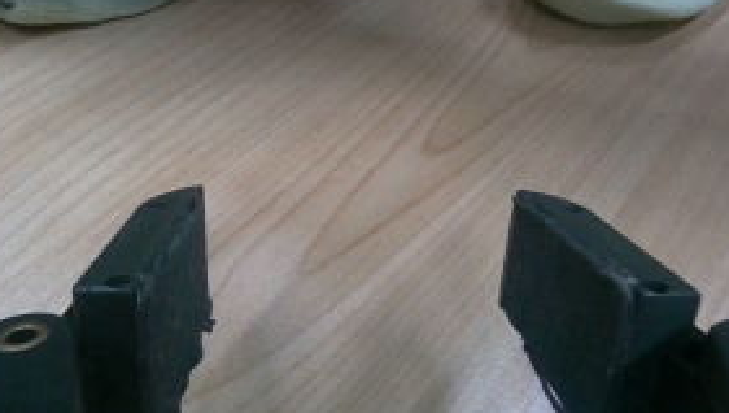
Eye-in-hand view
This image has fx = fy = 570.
Q: distance between point (364,58) and point (418,66) in cm? Just the number.
1.7
From this vantage point, how far off is point (284,328) in cm? Just the number.
11.9
How far is point (626,102) to point (245,125) in cm? Just the number.
11.3
Depth reading at point (245,125) in cm? Just the number.
14.9
How far into the scene is point (322,55), counting from the camera in cm? Just the number.
16.9
What depth would a depth sensor at the camera report for point (364,58) in cm? Just the number.
17.1
